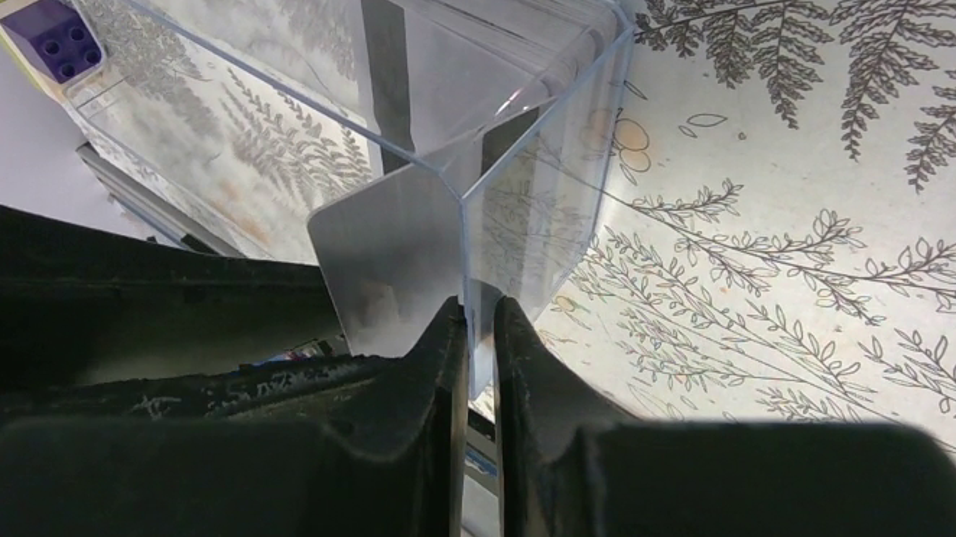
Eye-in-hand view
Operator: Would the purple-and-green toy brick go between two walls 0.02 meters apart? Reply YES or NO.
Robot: NO
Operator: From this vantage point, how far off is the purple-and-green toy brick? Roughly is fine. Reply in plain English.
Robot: That's 0.36 meters.
